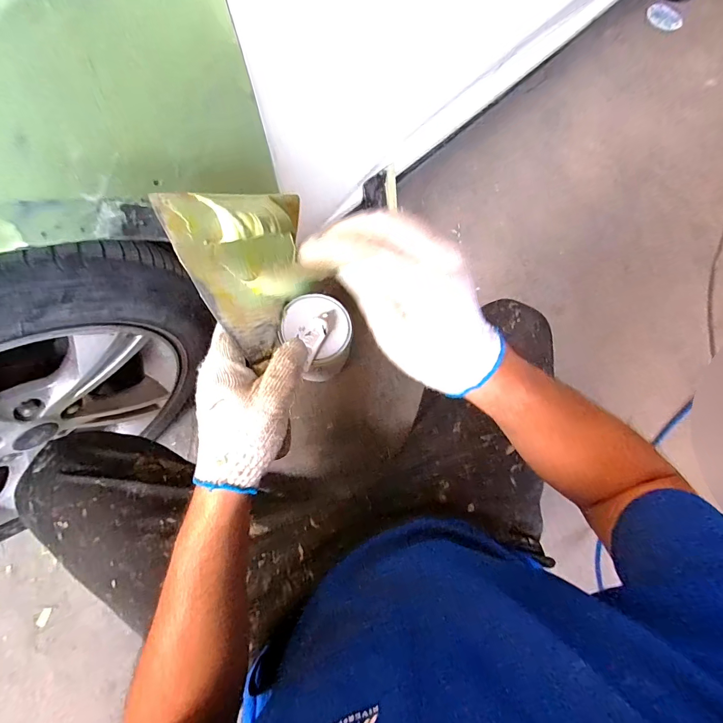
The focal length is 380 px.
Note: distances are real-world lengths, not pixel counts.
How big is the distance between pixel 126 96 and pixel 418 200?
0.85 metres

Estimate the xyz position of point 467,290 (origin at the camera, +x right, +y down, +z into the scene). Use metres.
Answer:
(0.066, -0.044, 0.240)

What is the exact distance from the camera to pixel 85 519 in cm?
39.5

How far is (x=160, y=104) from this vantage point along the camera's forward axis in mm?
317

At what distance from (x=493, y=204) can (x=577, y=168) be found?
302mm

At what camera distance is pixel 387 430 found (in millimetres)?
851

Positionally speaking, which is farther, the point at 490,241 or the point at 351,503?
the point at 490,241

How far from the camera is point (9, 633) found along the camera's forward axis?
0.67 metres

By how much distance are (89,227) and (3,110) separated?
95mm

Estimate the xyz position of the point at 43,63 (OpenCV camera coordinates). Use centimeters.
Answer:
(-20.4, -19.1, 24.7)

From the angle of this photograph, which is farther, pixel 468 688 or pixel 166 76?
pixel 166 76

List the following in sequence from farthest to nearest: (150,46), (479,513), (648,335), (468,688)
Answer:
1. (648,335)
2. (479,513)
3. (150,46)
4. (468,688)

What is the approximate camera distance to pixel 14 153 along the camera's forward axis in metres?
0.26

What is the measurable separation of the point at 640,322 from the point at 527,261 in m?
0.30

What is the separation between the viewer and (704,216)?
1.08 meters

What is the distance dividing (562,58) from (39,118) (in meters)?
1.49

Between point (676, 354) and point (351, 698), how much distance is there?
3.318 feet

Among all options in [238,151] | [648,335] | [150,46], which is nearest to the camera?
[150,46]

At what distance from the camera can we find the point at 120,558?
15.37 inches

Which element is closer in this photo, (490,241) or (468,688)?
(468,688)

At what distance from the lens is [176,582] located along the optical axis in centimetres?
27.0

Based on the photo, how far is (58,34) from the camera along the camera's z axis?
0.806 ft

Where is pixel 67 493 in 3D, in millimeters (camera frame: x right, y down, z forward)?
(-305, 137, 399)
